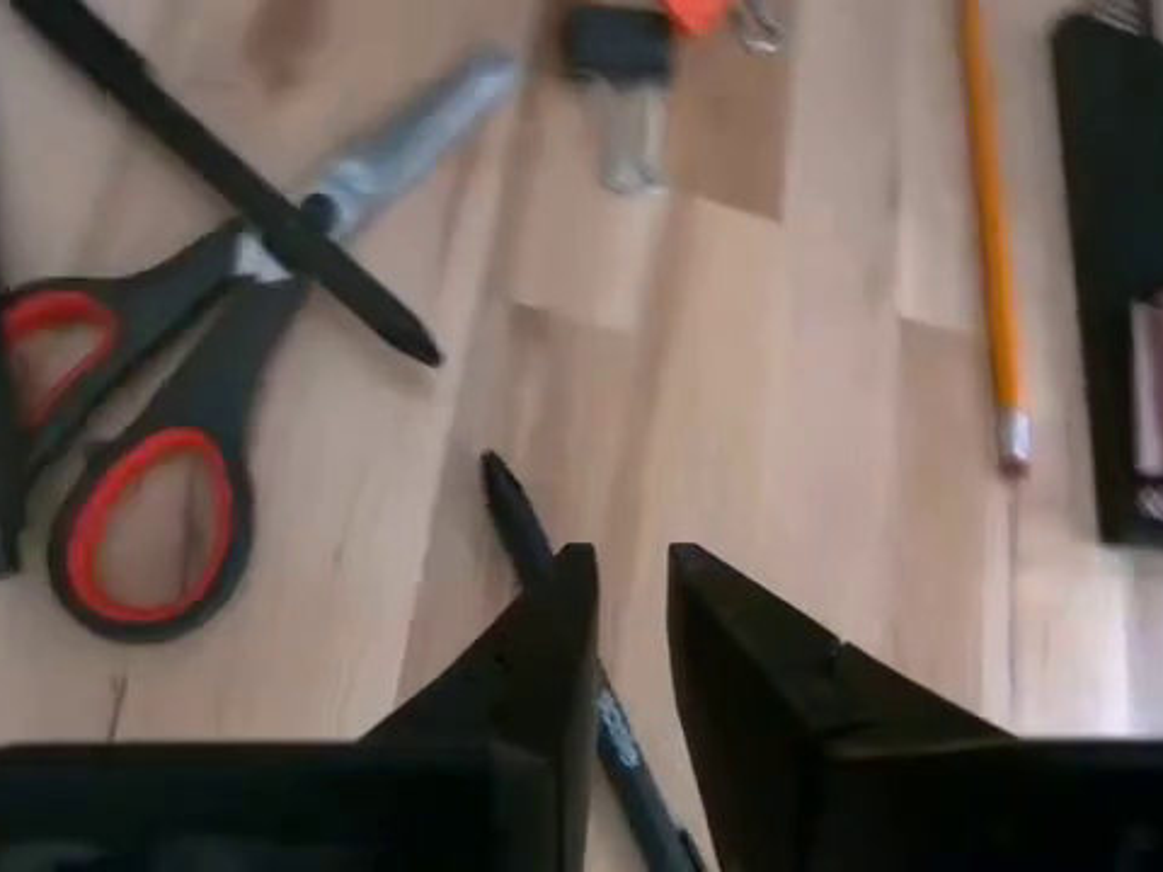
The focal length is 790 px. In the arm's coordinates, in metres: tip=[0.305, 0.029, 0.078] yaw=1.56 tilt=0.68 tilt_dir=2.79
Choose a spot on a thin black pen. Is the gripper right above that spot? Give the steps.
Thin black pen: pixel (534, 538)
Spot straight below the gripper: (517, 608)
Offset right in the picture: about 0.003 m
Offset up in the picture: about 0.017 m
Picture right, in the arm's axes = (cos(yaw), sin(yaw)) = (cos(1.56), sin(1.56)) = (0.011, 1.000)
Picture up, in the arm's axes = (-sin(yaw), cos(yaw)) = (-1.000, 0.011)
Move = offset right * picture right + offset up * picture up = 0.003 * (0.011, 1.000) + 0.017 * (-1.000, 0.011) = (-0.017, 0.003) m
New position = tip + move = (0.305, 0.029) + (-0.017, 0.003) = (0.288, 0.032) m
Distance to move = sqrt((-0.017)^2 + 0.003^2) = 0.017 m
Lined up (within 0.02 m)? 0.017 < 0.02, so yes
